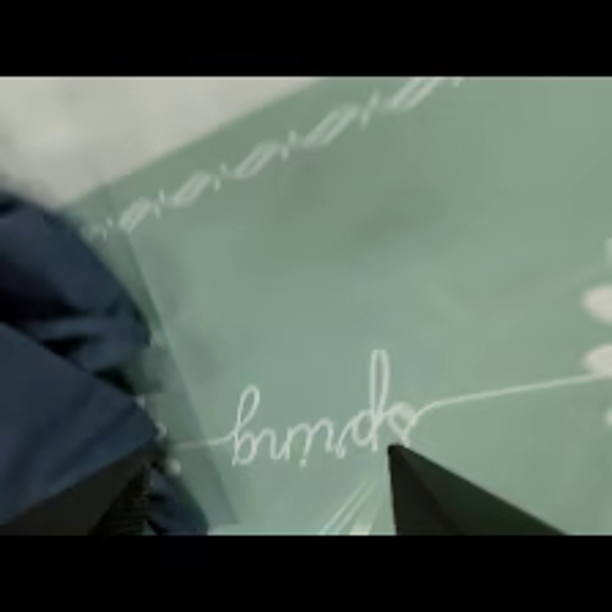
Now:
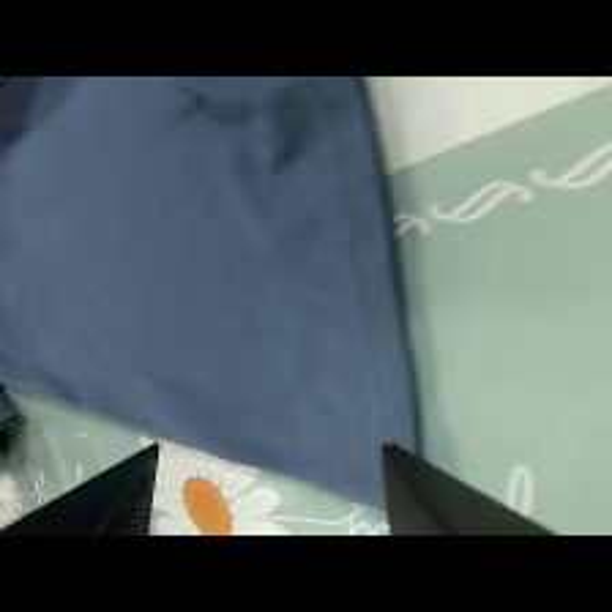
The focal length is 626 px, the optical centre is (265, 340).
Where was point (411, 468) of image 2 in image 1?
on the gripper
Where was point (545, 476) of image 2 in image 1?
[406, 361]
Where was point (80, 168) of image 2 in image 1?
out of view
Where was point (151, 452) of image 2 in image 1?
on the gripper
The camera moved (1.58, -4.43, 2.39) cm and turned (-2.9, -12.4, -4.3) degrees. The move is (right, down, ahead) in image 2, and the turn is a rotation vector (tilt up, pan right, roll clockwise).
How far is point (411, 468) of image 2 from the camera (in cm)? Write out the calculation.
In image 1: it moves with the camera, so can't triangulate
Estimated depth ~ 17.3 cm
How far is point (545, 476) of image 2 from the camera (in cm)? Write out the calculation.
In image 1: (406, 361)
Lens distortion: small
Corrected for the turn = (406, 361) rotated by (2.9, 12.4, 4.3) degrees = (557, 346)
Disparity in y = 346 - 476 = -130 px
Pixels from centre = 346 - 340 = 6 px
Depth = (focal length * move down - pixels from centre * move ahead) / disparity = (626 * (-4.43) - 6 * 2.39) / (-130) = (-2773.18 - 14.34) / (-130) = -2787.52 / (-130) = 21.4 cm
